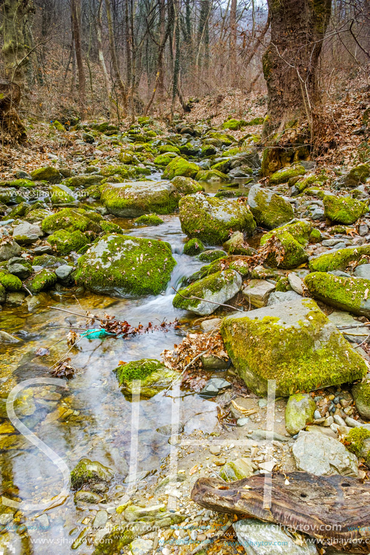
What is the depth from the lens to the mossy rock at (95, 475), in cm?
240.8
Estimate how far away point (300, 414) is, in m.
2.535
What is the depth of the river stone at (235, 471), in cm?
217.4
